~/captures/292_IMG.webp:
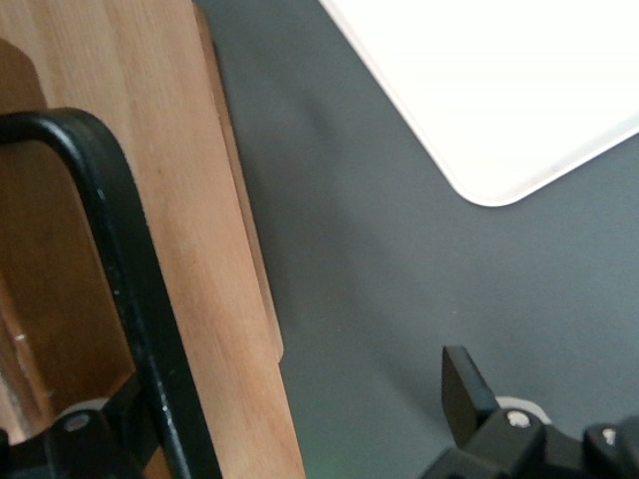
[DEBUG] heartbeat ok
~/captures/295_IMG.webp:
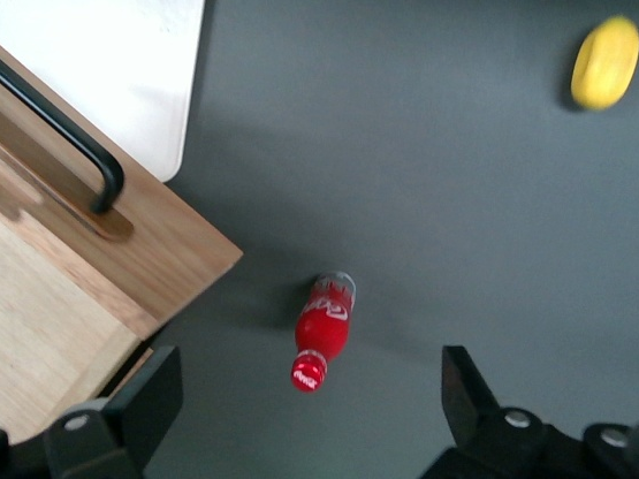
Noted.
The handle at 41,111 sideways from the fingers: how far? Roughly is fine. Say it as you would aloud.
left fifteen centimetres
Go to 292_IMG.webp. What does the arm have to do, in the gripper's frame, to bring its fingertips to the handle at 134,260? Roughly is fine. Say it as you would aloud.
left four centimetres / up four centimetres / back four centimetres
